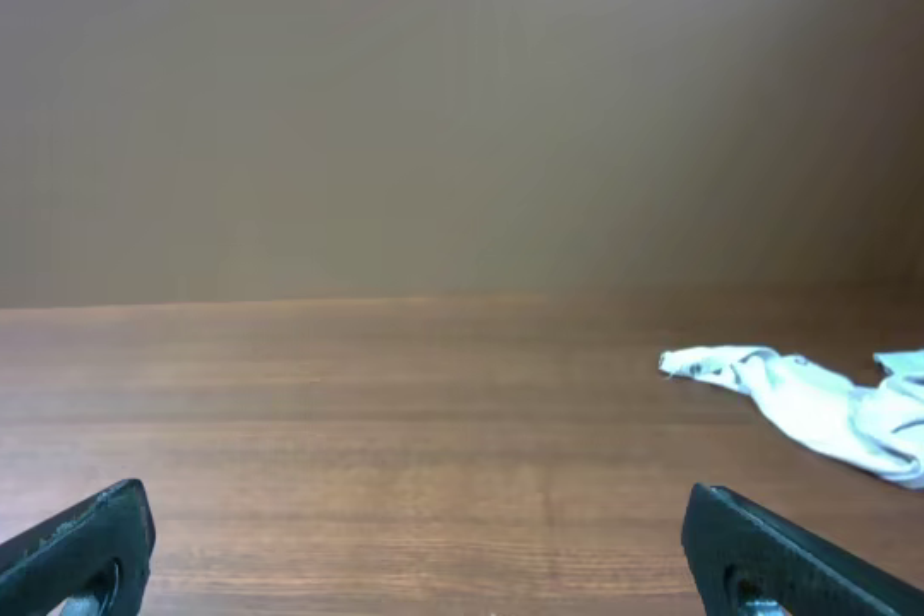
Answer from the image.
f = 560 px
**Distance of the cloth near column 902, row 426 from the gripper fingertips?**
Approximately 40.9cm.

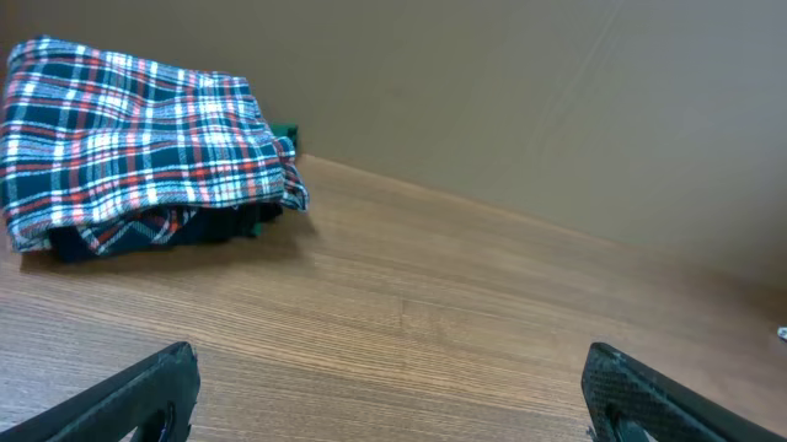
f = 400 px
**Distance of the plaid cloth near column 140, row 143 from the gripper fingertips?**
Approximately 32.8cm.

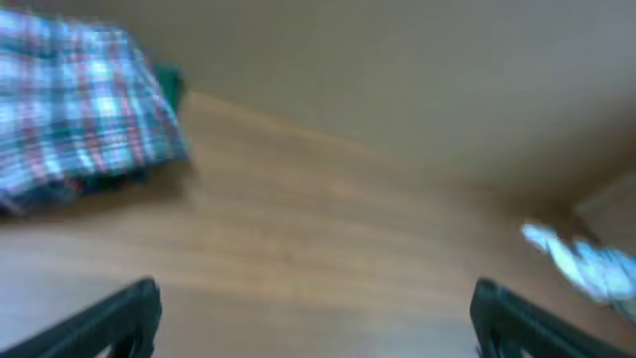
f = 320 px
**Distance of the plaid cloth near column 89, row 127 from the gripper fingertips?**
Approximately 33.8cm.

